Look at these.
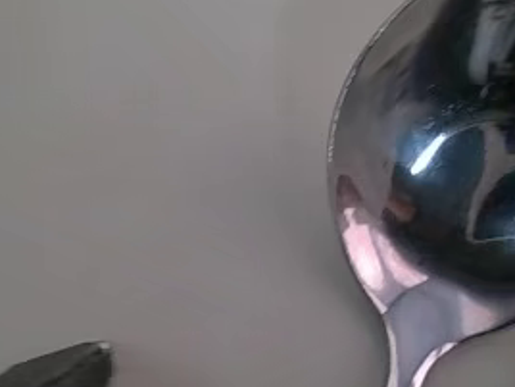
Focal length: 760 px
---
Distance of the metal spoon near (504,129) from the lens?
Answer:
0.107 m
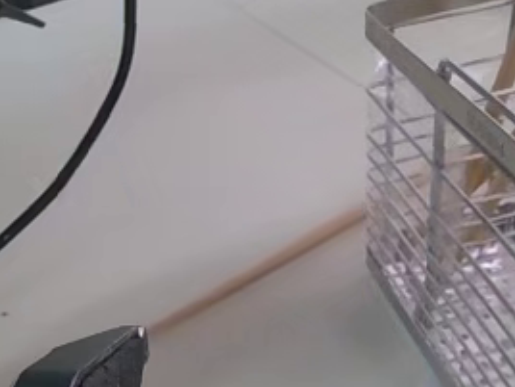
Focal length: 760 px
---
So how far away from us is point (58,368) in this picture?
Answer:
0.077 m
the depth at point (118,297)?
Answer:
0.391 m
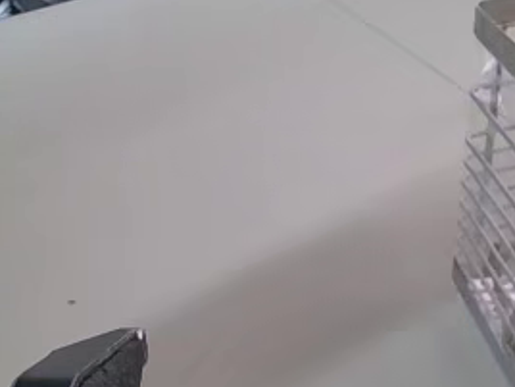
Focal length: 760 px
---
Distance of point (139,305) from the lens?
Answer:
0.376 m
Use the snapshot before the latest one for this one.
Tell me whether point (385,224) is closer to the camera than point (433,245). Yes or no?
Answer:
no
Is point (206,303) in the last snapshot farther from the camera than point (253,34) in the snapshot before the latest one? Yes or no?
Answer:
no
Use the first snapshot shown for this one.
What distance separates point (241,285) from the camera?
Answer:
0.113 m
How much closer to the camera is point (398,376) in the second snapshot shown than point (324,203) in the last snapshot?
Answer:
0.098 m
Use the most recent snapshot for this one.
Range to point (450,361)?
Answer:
0.333 m
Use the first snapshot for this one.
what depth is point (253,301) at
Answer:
0.112 m
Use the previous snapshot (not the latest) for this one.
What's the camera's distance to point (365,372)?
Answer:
0.339 m
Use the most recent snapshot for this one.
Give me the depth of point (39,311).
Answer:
0.381 m
